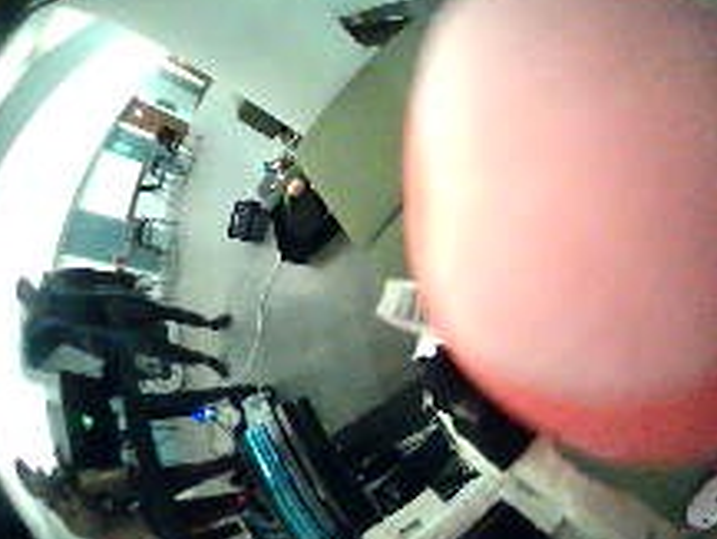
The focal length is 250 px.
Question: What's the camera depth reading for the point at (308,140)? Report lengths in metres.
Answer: 0.86

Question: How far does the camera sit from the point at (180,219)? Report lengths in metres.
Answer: 4.00

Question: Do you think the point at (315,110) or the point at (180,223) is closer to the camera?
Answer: point at (315,110)

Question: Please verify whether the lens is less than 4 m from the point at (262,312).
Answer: Yes

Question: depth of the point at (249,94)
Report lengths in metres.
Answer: 0.89

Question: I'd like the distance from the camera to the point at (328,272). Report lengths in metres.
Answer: 1.33

